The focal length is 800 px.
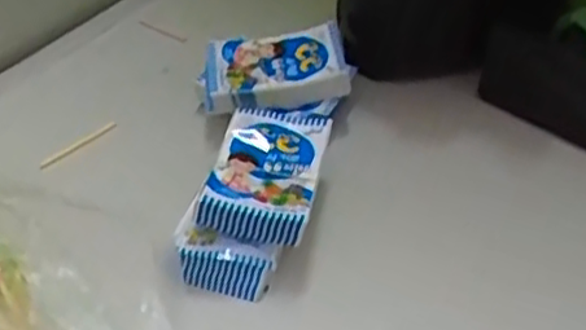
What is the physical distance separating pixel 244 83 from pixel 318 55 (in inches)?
2.58

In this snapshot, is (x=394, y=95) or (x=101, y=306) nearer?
(x=101, y=306)

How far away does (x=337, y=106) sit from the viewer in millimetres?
624

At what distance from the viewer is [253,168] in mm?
529

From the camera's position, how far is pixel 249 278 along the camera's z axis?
50.3cm

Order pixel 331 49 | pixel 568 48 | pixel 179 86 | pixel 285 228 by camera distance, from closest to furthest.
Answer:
pixel 285 228
pixel 568 48
pixel 331 49
pixel 179 86

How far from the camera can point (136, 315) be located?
0.423m

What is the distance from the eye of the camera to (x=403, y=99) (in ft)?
2.174

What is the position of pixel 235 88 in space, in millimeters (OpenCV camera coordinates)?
(-44, -58, 606)

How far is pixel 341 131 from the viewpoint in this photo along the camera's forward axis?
646mm

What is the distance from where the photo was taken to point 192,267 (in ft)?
1.678

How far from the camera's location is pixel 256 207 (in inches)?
19.45

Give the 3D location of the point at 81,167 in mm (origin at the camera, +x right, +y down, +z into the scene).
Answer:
(-201, 2, 753)

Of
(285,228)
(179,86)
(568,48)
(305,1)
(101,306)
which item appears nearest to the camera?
(101,306)

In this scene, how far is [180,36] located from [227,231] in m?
0.312

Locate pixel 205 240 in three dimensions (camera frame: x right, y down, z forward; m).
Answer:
(-0.056, 0.048, 0.509)

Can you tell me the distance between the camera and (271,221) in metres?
0.492

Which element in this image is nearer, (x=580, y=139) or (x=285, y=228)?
(x=285, y=228)

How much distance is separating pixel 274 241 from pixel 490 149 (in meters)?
0.232

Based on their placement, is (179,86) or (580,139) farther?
(179,86)

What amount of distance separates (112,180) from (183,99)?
0.105 m

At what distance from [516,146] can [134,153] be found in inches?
13.52

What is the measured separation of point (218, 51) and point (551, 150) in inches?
10.57
